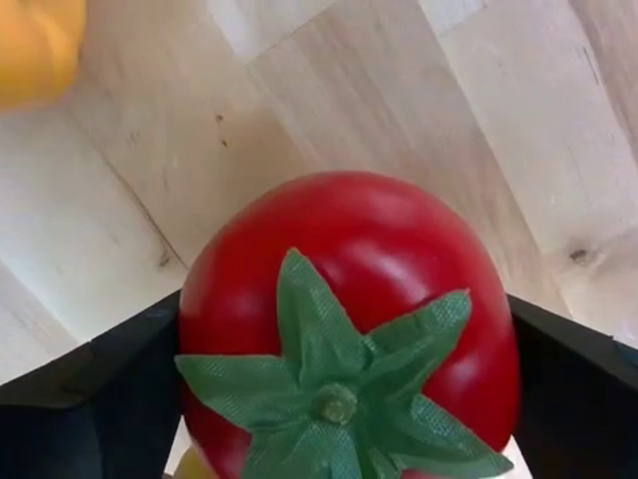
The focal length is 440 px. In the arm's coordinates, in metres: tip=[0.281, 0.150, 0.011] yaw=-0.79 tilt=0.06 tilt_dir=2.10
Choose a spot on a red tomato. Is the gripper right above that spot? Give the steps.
Red tomato: at (348, 319)
Spot straight below the gripper: (349, 311)
Gap right in the image ≈ -0.001 m
Gap up in the image ≈ 0.018 m
Image right, in the arm's axes = (cos(yaw), sin(yaw)) = (cos(-0.79), sin(-0.79)) = (0.704, -0.710)
Image up, in the arm's axes = (-sin(yaw), cos(yaw)) = (0.710, 0.704)
Move = gap right * image right + gap up * image up = -0.001 * (0.704, -0.710) + 0.018 * (0.710, 0.704) = (0.012, 0.013) m
Goal = tip + move = (0.281, 0.150) + (0.012, 0.013) = (0.293, 0.163) m
Distance to move = sqrt(0.012^2 + 0.013^2) = 0.018 m
Lined up (within 0.02 m)? 0.018 < 0.02, so yes
